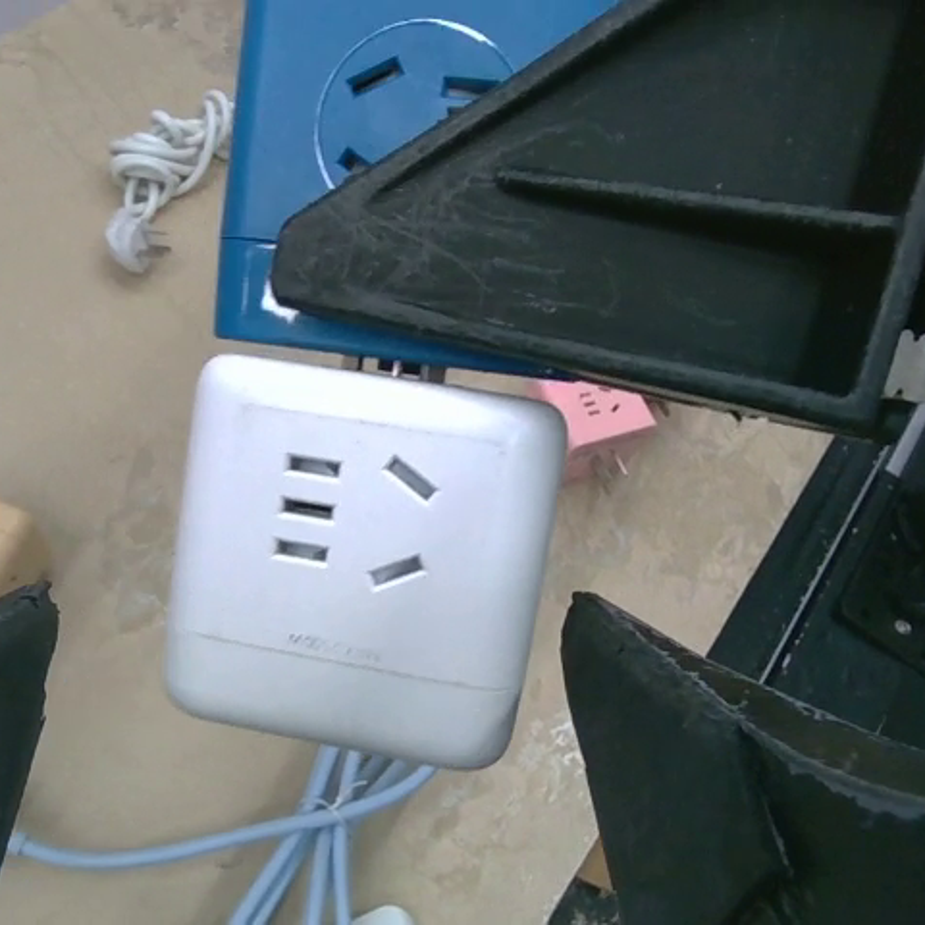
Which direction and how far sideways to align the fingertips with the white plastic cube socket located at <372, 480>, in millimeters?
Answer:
11 millimeters right.
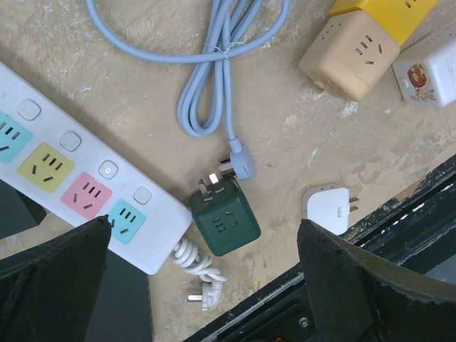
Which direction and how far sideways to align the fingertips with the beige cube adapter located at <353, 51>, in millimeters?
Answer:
121 millimeters right.
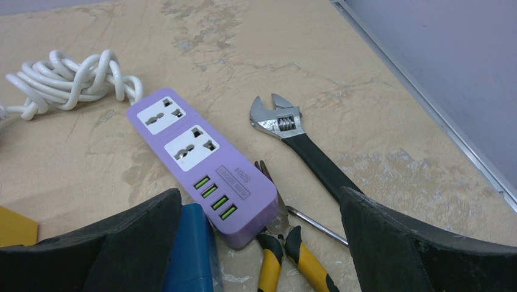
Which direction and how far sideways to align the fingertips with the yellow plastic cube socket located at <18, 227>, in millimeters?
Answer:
173 millimeters left.
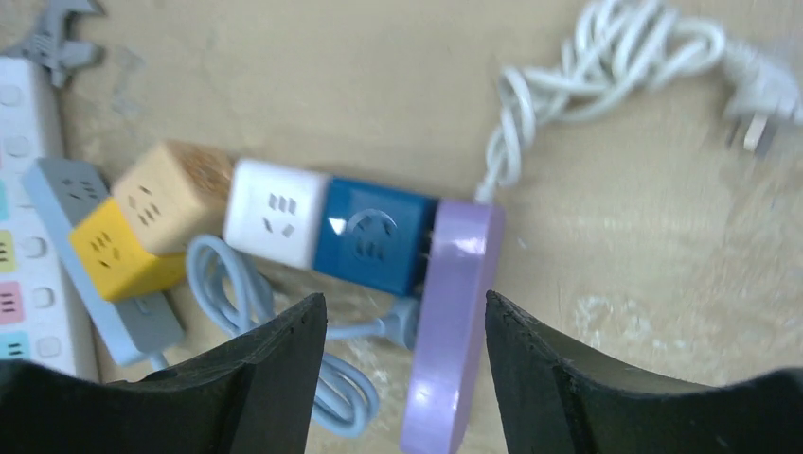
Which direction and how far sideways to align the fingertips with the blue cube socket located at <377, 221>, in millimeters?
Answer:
16 millimeters left.
